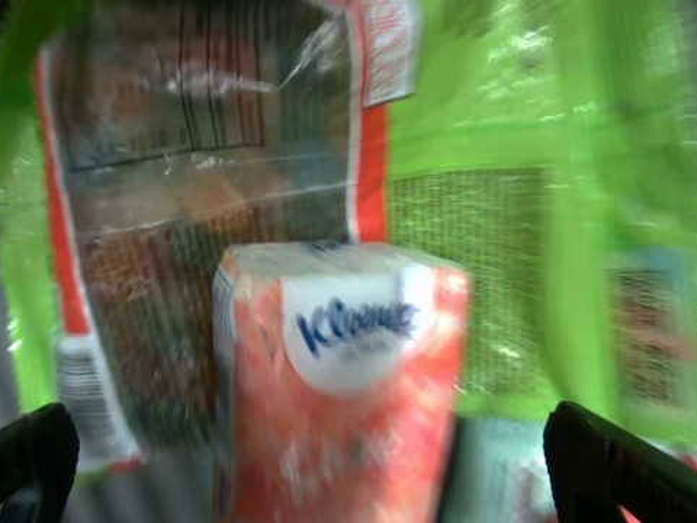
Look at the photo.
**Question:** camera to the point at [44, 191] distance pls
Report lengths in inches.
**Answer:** Roughly 4.1 inches.

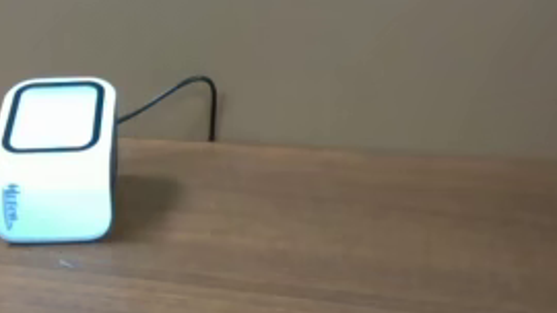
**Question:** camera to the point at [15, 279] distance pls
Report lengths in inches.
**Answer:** Roughly 16.9 inches.

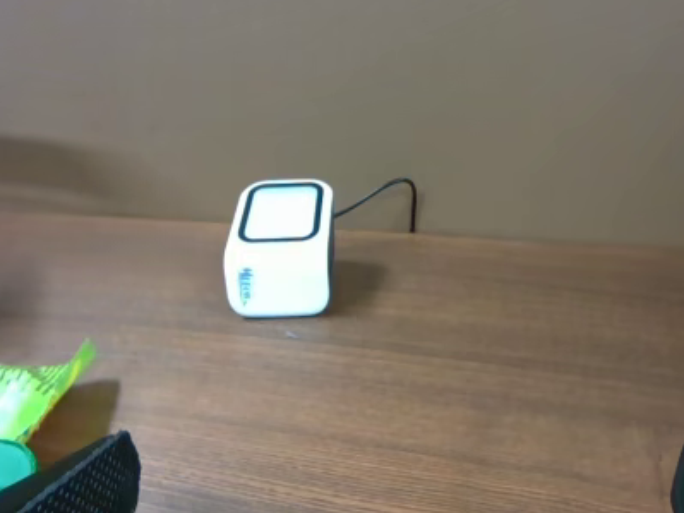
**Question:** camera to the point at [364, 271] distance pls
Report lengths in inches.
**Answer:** Roughly 22.1 inches.

